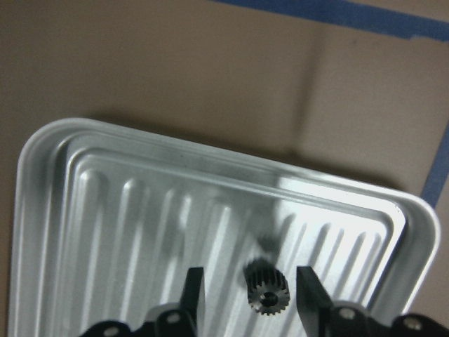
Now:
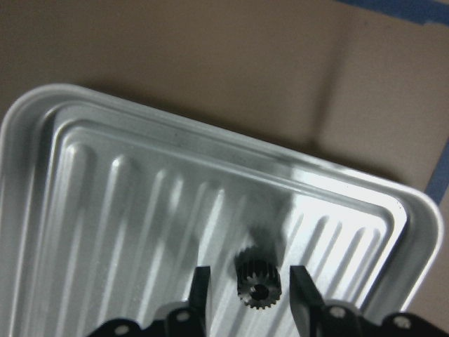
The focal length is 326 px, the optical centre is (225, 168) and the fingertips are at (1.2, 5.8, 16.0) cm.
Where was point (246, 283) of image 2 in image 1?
[256, 291]
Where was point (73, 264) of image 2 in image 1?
[91, 283]
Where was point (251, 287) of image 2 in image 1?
[261, 295]
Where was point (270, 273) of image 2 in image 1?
[278, 280]
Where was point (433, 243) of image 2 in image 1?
[431, 243]
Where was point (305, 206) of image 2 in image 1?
[307, 214]
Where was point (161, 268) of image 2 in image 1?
[174, 281]
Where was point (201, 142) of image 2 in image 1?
[206, 161]
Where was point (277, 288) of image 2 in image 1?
[285, 295]
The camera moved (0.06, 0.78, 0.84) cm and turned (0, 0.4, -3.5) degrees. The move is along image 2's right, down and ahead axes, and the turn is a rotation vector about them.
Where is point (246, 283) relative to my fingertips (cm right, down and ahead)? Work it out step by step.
Same point in image 1: (256, 291)
Lens distortion: small
Corrected for the turn = (256, 291) rotated by (0, -0.4, 3.5) degrees = (246, 293)
Disparity in y = 293 - 283 = 10 px
Pixels from centre = 293 - 168 = 125 px
Depth = (focal length * move down - pixels from centre * move ahead) / disparity = (326 * 0.78 - 125 * 0.84) / 10 = (254.28 - 105) / 10 = 149.28 / 10 = 14.9 cm
Right of the camera = (x - centre x) * depth / focal length = (246 - 225) * 14.9 / 326 = 1.0 cm
Down from the camera = (y - centre y) * depth / focal length = (283 - 168) * 14.9 / 326 = 5.3 cm
Offset = (right, down, depth) - fingertips = (1.0, 5.3, 14.9) - (1.2, 5.8, 16.0) = (-0.2, -0.5, -1.1) cm
Between the fingers? yes
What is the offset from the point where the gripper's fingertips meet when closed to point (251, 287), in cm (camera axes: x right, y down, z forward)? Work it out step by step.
Same point in image 1: (261, 295)
Lens distortion: small
Corrected for the turn = (261, 295) rotated by (0, -0.4, 3.5) degrees = (251, 297)
Disparity in y = 297 - 287 = 10 px
Pixels from centre = 297 - 168 = 129 px
Depth = (focal length * move down - pixels from centre * move ahead) / disparity = (326 * 0.78 - 129 * 0.84) / 10 = (254.28 - 108.36) / 10 = 145.92 / 10 = 14.6 cm
Right of the camera = (x - centre x) * depth / focal length = (251 - 225) * 14.6 / 326 = 1.2 cm
Down from the camera = (y - centre y) * depth / focal length = (287 - 168) * 14.6 / 326 = 5.3 cm
Offset = (right, down, depth) - fingertips = (1.2, 5.3, 14.6) - (1.2, 5.8, 16.0) = (0.0, -0.5, -1.4) cm
Between the fingers? yes
